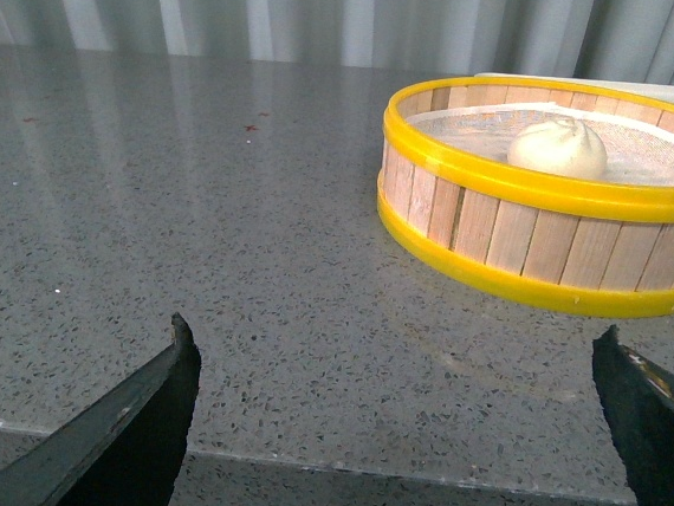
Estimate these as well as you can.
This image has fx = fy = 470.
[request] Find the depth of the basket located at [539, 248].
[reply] 21.4 cm
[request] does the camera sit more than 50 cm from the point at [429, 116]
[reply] No
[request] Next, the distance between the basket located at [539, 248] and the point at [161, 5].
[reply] 73.7 cm
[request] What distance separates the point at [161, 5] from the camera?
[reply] 73.0 cm
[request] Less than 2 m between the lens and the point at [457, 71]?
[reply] Yes
